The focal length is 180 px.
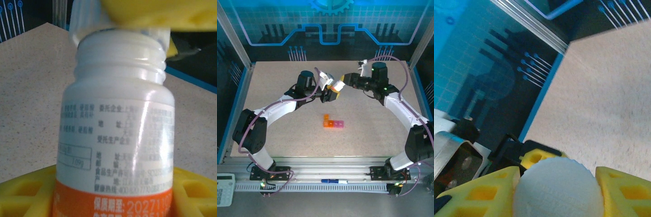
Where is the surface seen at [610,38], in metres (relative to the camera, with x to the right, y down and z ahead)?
(0.218, -0.226, 0.557)

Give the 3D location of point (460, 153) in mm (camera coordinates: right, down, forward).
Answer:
(-58, 32, 130)

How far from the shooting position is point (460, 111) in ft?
2.296

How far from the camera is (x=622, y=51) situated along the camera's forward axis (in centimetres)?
48.6

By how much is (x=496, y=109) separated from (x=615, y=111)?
1.652 feet

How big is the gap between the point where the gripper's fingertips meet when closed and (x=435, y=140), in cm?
8.9

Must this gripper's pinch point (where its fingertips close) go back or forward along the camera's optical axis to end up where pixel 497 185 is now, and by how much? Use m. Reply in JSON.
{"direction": "back", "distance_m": 0.021}

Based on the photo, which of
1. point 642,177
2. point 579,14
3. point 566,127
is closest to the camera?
point 642,177

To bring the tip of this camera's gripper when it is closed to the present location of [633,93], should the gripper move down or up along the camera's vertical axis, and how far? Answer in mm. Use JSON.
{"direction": "up", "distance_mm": 70}

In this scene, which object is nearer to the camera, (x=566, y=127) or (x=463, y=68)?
(x=566, y=127)

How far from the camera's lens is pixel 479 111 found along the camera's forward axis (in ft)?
2.392

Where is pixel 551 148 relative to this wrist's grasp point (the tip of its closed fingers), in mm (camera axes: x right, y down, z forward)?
(1, 3, 75)

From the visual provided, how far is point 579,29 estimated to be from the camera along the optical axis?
2.166 feet

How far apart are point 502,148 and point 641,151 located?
0.901ft

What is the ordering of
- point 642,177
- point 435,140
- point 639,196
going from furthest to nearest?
point 642,177
point 435,140
point 639,196

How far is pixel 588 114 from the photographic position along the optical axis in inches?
19.32

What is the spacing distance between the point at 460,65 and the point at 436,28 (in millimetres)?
138

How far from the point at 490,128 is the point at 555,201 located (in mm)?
726

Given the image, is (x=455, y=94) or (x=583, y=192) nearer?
(x=583, y=192)

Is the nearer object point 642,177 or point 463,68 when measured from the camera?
point 642,177

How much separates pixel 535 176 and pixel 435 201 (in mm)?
36

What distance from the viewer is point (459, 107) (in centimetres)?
69.8

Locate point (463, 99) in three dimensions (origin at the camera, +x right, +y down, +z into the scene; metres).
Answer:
(-0.302, -0.035, 0.699)

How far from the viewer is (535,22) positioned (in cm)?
75.1

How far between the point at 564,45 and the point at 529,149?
2.433 ft

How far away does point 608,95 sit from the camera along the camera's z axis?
45.9cm

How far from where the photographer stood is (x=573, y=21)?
25.08 inches
